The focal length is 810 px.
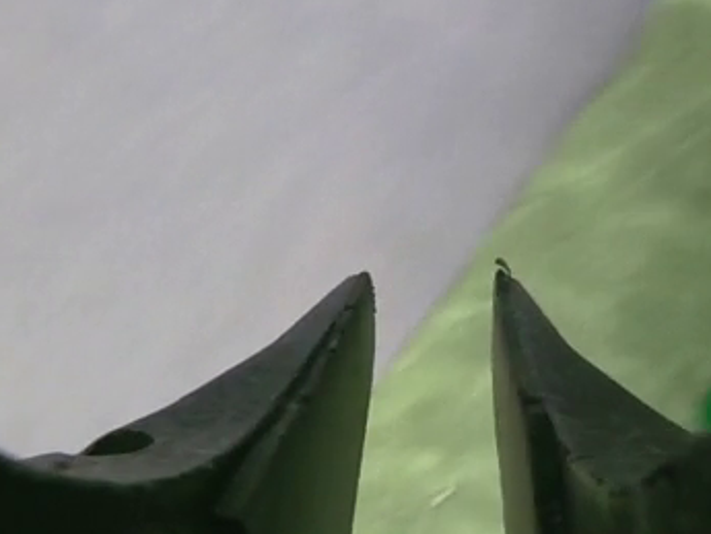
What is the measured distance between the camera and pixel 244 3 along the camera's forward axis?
21.3 cm

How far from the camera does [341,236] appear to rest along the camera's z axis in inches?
9.88

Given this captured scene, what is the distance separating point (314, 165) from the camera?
0.238 metres

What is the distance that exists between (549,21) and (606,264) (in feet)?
0.276

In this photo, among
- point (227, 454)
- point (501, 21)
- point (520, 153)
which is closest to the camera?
point (227, 454)

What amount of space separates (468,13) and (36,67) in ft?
0.382

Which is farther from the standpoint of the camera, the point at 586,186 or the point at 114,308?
the point at 114,308

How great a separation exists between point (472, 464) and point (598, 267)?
3.63 inches

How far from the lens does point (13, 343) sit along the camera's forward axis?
0.270 meters

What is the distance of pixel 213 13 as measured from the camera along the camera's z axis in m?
0.215

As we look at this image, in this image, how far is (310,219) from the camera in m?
0.248

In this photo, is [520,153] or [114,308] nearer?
[520,153]

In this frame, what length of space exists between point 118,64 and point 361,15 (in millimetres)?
67

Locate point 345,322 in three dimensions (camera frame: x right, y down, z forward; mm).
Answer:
(-1, 8, 120)

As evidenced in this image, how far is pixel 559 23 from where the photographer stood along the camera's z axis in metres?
0.216

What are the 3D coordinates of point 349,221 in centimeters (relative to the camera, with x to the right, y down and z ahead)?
(-0.1, -1.4, 24.8)

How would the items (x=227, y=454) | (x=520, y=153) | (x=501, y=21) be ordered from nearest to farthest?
(x=227, y=454)
(x=501, y=21)
(x=520, y=153)

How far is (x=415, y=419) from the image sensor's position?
29.0 centimetres

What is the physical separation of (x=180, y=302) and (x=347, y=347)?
15.5cm

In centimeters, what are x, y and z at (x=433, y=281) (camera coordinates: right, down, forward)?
(2.5, 0.4, 26.0)

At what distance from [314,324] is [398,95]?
4.78 inches

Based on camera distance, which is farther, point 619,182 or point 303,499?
point 619,182

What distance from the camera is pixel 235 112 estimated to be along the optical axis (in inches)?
9.04
